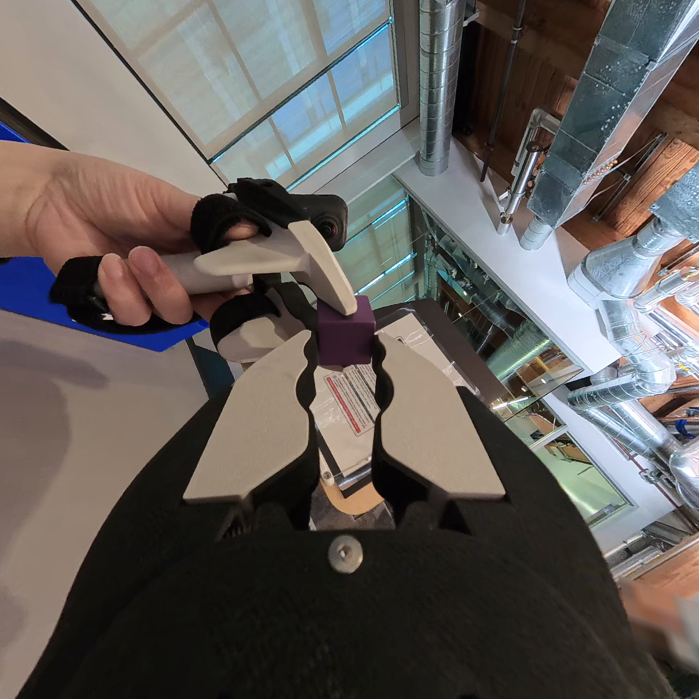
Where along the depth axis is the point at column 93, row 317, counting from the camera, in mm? 159
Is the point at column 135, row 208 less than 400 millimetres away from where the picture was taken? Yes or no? Yes
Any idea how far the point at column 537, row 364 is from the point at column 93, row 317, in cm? 516.3
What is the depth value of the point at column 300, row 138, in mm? 2992
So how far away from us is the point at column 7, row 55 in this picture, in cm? 165.8
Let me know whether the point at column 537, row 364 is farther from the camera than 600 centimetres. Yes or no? No
